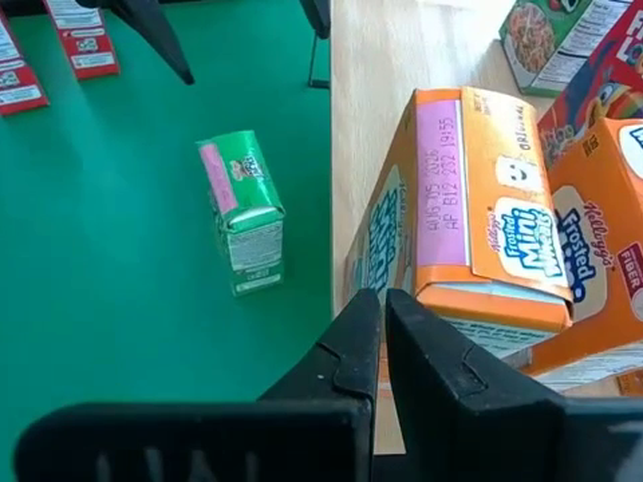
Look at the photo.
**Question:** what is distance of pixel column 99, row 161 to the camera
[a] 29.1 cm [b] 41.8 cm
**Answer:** b

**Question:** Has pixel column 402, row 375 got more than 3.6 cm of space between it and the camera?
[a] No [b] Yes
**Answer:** b

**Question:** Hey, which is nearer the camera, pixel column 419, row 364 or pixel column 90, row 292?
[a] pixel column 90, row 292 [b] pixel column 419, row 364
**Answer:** b

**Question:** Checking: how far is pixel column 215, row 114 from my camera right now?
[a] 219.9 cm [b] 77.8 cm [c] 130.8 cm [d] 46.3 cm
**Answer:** d

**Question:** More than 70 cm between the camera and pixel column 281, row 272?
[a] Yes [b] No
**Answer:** b

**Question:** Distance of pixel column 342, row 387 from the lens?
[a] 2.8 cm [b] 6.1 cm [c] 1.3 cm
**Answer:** b

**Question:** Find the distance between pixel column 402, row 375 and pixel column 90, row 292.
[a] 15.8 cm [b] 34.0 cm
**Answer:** b

